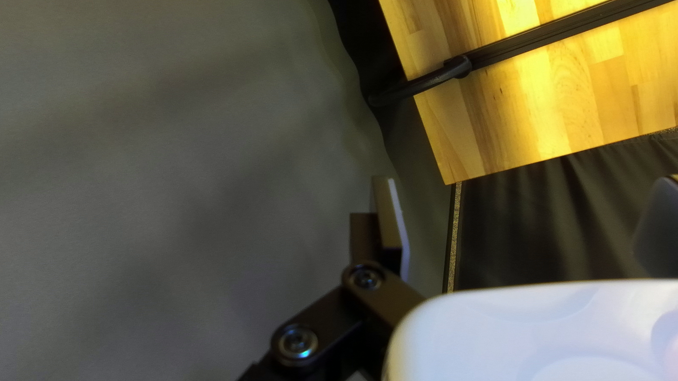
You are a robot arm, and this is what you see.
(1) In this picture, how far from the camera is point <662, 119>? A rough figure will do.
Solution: 51 cm
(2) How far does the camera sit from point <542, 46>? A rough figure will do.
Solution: 51 cm
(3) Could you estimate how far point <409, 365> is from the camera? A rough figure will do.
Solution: 7 cm
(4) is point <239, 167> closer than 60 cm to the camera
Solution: yes
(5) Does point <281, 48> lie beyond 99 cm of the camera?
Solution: no
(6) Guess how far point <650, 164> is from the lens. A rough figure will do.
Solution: 63 cm
